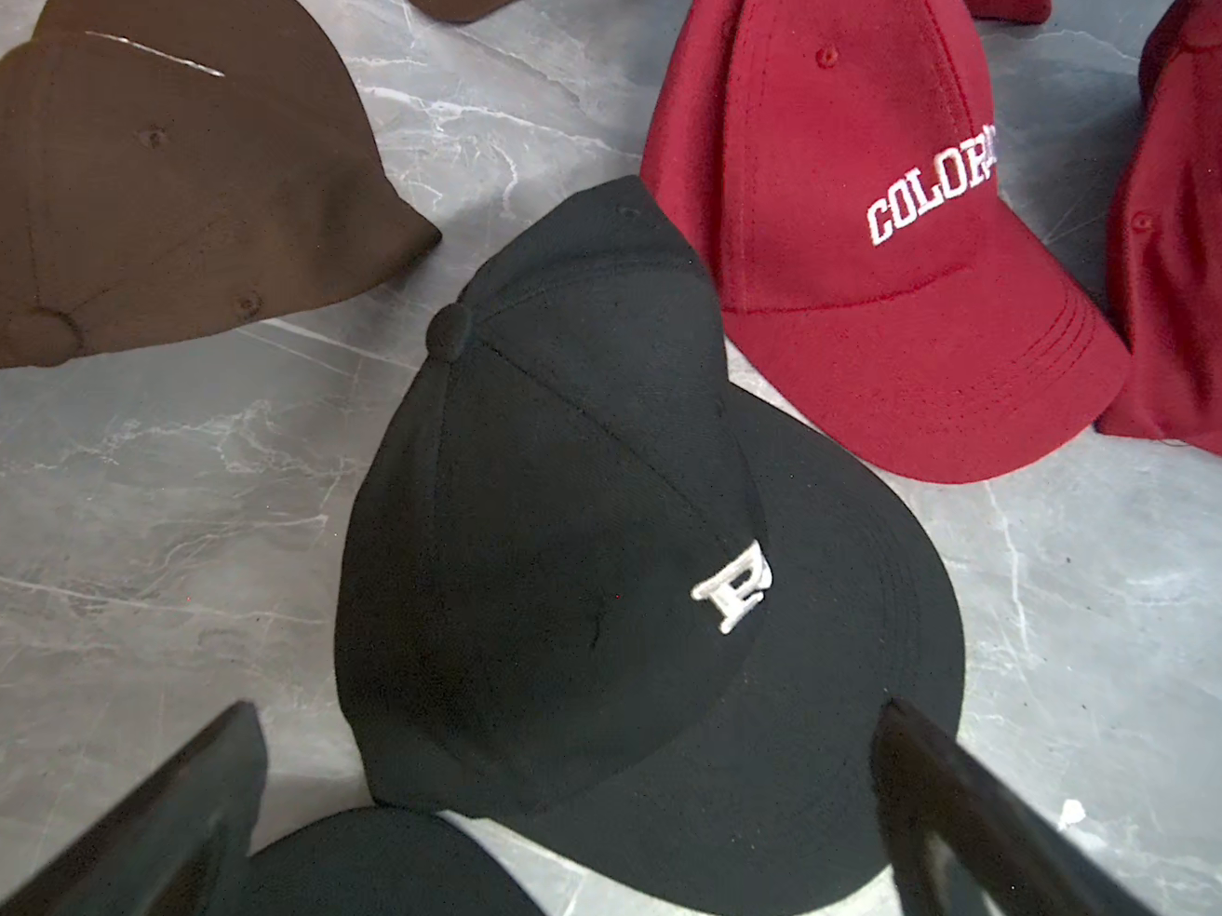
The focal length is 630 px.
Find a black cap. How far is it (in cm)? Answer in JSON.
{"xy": [647, 598], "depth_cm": 16.7}
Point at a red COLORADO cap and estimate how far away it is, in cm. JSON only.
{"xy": [907, 315], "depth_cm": 25.7}
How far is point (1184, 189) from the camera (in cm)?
25.5
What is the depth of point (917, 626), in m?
0.234
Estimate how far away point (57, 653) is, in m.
0.224
